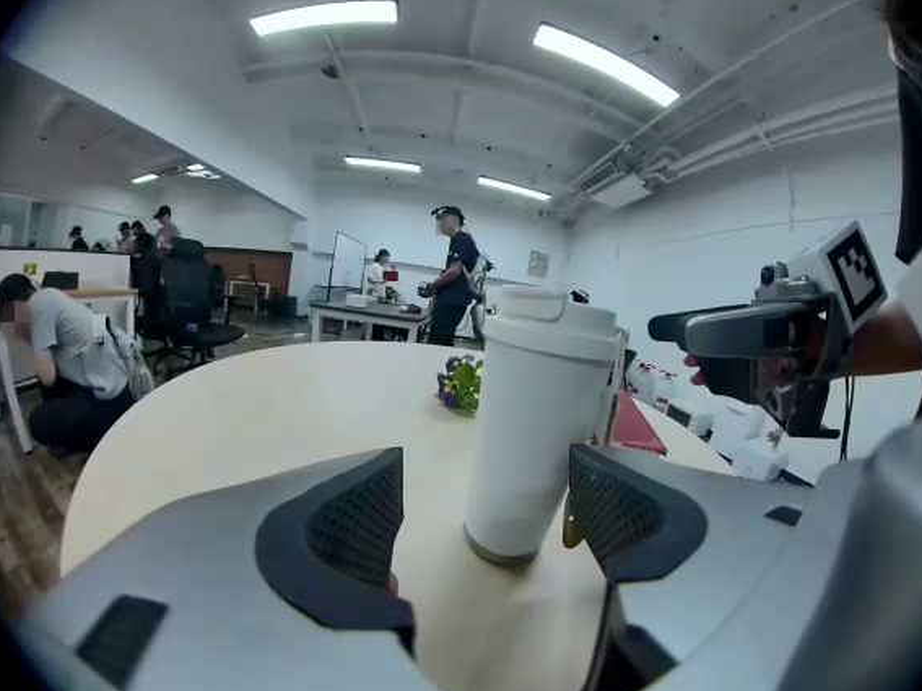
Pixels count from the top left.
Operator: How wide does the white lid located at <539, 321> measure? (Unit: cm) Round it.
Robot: 3 centimetres
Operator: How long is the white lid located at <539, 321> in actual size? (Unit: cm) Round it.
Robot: 7 centimetres
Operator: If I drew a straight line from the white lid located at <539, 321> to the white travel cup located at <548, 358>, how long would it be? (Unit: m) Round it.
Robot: 0.02 metres
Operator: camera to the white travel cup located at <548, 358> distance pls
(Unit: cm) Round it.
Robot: 12 centimetres
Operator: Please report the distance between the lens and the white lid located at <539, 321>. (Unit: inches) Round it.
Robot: 5 inches
